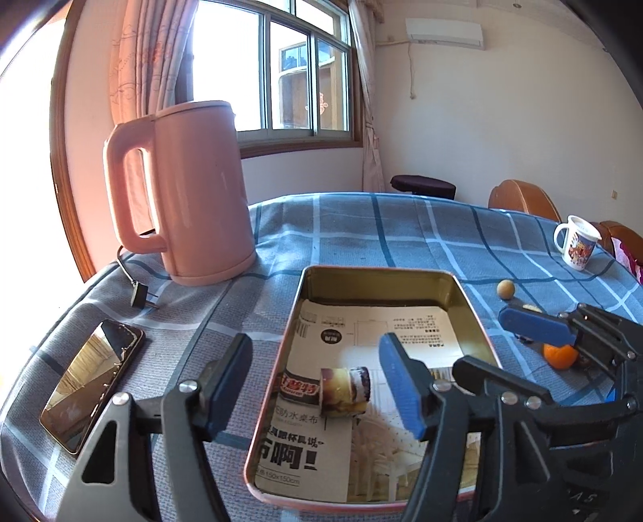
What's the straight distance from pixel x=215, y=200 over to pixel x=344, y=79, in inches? 91.1 inches
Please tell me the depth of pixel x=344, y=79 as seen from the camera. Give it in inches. 68.8 inches
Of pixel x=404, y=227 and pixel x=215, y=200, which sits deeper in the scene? Pixel x=404, y=227
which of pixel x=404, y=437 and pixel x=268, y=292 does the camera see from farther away Pixel x=268, y=292
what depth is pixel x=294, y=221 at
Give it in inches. 15.8 inches
